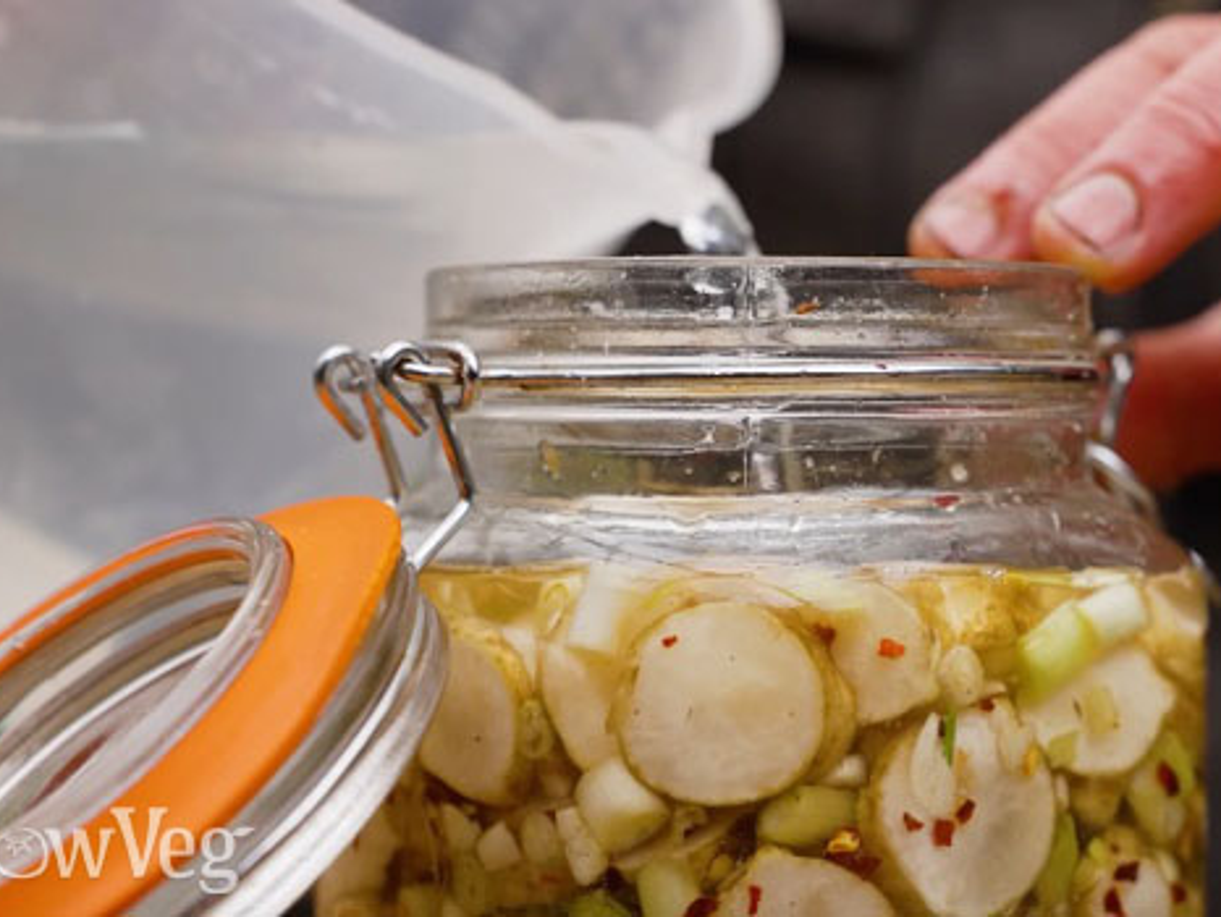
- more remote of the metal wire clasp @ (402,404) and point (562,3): point (562,3)
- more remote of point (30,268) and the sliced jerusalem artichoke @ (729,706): point (30,268)
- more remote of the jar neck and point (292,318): point (292,318)
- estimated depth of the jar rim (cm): 38.1
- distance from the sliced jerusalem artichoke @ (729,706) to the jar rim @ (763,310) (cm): 6.0
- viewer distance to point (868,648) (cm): 36.0
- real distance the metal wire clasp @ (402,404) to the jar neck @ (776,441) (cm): 5.6
